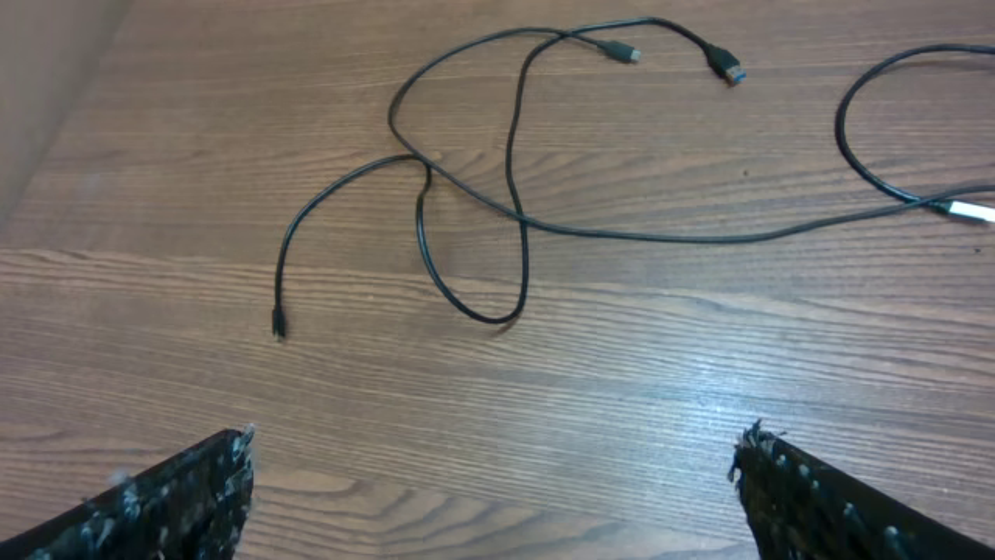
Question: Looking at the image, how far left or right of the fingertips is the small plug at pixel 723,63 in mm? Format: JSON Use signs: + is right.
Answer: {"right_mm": 193}

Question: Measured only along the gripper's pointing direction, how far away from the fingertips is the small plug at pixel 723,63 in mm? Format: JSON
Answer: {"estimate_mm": 402}

